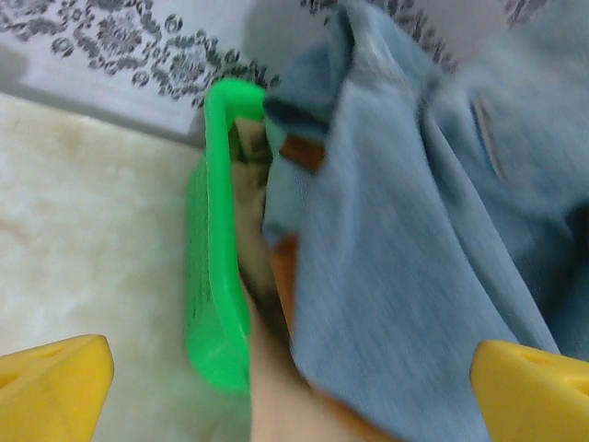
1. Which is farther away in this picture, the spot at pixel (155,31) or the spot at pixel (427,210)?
the spot at pixel (155,31)
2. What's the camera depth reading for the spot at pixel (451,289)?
around 134 mm
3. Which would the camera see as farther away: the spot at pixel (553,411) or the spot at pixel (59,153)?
the spot at pixel (59,153)
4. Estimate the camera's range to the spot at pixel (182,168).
around 346 mm
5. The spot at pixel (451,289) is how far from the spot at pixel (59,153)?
around 269 mm
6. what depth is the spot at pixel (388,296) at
around 140 mm
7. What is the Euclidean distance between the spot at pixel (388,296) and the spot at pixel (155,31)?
around 262 mm
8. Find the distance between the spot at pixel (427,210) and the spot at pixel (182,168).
around 263 mm
